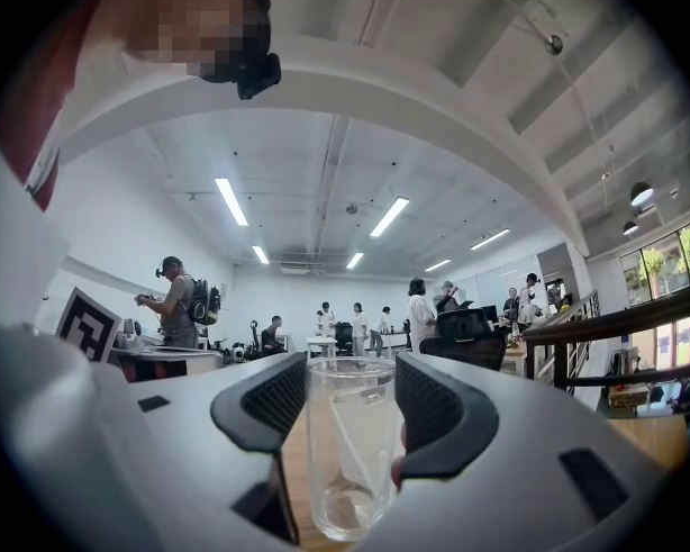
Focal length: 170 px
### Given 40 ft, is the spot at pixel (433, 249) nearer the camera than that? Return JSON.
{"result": true}

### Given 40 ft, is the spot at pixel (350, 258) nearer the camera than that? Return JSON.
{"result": true}

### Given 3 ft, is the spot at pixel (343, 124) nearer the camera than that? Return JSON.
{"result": false}

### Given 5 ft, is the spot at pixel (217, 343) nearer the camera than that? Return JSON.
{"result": false}

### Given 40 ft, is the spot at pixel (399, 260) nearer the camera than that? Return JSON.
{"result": true}

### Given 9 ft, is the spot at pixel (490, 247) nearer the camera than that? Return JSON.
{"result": false}

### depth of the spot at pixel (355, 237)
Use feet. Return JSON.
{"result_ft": 16.4}

